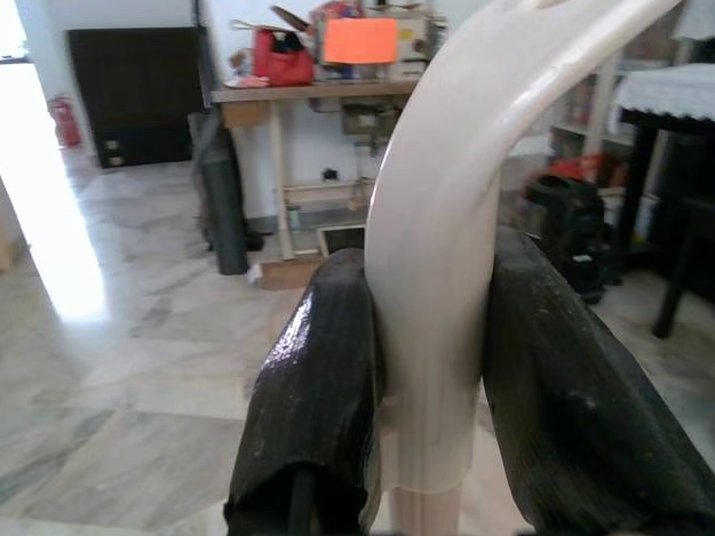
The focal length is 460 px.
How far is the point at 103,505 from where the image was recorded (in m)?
0.932

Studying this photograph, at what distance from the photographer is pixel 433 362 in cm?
7.7

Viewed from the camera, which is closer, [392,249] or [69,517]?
[392,249]

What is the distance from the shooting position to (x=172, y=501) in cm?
93.7

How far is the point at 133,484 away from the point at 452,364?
3.629 feet

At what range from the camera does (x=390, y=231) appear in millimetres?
69

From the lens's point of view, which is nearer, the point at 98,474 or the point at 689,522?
the point at 689,522

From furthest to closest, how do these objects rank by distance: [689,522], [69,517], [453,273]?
1. [69,517]
2. [689,522]
3. [453,273]

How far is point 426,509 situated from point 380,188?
78 millimetres

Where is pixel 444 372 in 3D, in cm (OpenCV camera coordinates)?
(1.5, 1.8, 7.9)

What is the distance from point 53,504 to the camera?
937 millimetres

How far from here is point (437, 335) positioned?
7.3 cm

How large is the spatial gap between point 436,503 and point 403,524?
10mm

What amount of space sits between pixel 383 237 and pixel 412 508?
0.071 meters

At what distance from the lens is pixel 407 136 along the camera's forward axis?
0.067 m

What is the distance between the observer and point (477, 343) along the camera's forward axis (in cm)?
7.8

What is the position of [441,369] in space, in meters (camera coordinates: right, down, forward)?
(0.014, 0.017, 0.078)

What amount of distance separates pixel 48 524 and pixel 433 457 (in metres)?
1.109

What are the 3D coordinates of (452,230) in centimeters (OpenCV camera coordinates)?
(1.3, -0.5, 6.4)

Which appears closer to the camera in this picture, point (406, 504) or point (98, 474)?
point (406, 504)

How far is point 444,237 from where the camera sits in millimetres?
64

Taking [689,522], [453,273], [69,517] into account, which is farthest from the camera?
[69,517]
